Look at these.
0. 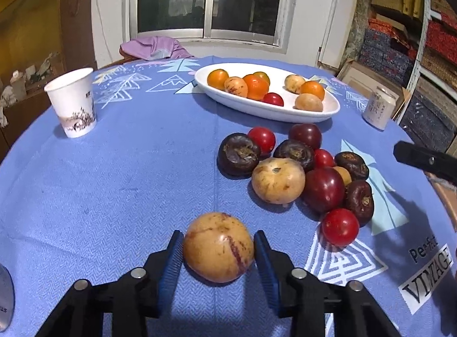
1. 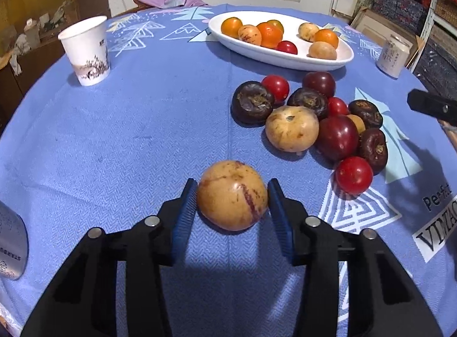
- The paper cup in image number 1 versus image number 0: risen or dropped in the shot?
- risen
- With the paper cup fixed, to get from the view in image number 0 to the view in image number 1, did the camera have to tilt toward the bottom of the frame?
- yes
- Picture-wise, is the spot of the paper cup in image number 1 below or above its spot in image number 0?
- above
